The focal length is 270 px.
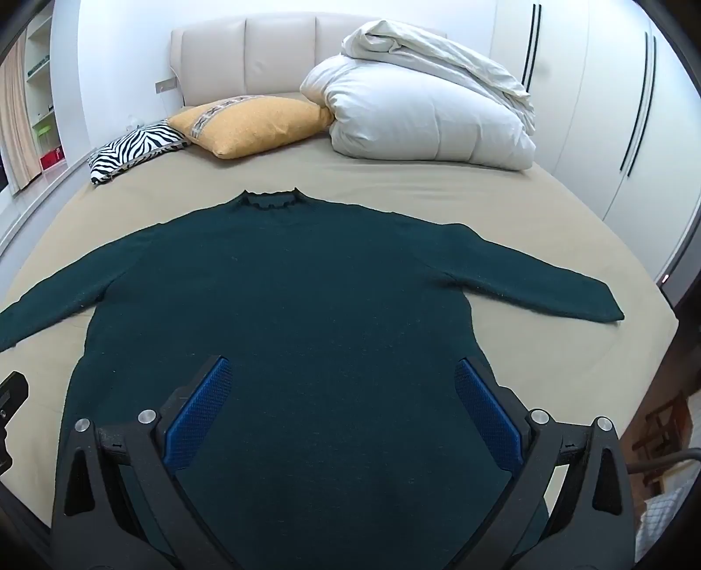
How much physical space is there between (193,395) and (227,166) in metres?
0.566

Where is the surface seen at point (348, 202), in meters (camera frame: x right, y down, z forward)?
(0.005, -0.131, 0.427)

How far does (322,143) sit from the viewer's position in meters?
0.627

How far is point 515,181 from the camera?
1.911ft

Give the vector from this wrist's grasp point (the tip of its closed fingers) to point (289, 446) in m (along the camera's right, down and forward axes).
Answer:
(-0.046, 0.095, 0.060)

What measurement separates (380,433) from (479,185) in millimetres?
545

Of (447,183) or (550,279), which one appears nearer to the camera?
(550,279)

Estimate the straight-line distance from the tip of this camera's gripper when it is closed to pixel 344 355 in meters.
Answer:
0.128

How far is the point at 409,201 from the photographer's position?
1.462ft

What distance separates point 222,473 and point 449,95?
704 millimetres

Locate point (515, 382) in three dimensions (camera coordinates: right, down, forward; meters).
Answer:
(0.182, 0.106, 0.237)

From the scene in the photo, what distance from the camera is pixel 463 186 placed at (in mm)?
510

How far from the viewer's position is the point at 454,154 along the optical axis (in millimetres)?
547

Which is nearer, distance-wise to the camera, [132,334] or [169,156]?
[132,334]

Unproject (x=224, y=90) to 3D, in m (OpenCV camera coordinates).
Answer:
(-0.748, -1.197, 1.243)

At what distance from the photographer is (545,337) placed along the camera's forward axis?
0.914ft

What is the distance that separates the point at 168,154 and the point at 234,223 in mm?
492

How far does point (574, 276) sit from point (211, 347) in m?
0.558

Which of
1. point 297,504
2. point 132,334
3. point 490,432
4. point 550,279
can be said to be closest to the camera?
point 490,432

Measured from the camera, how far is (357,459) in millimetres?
186

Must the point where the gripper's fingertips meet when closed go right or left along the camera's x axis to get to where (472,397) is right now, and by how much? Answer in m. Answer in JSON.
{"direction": "right", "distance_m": 0.050}

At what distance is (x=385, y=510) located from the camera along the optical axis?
0.509 feet

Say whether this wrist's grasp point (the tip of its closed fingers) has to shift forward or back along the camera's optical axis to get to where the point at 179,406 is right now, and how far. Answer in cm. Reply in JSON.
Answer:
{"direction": "back", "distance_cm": 5.5}

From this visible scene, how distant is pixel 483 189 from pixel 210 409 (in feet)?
2.011

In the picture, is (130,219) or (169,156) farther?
(169,156)

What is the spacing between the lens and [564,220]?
491 mm

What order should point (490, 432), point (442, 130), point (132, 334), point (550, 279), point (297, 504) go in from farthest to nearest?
point (442, 130) > point (550, 279) > point (132, 334) > point (297, 504) > point (490, 432)
